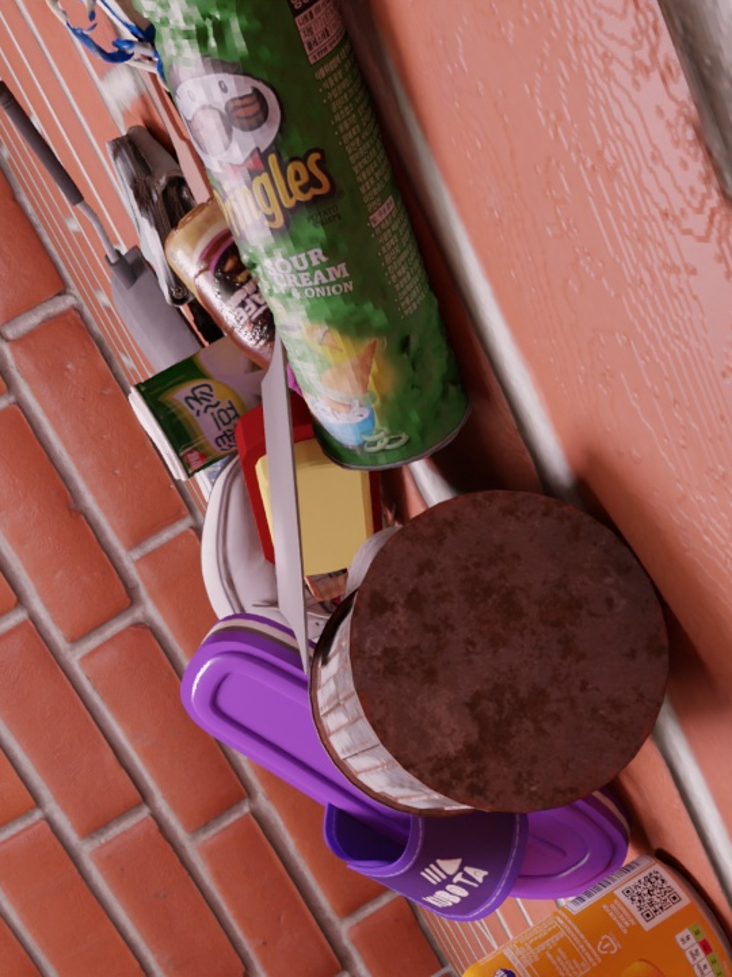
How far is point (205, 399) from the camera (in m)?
0.746
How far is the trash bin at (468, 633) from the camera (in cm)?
56.7
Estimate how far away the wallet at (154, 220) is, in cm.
91.6
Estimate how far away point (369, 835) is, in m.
0.648
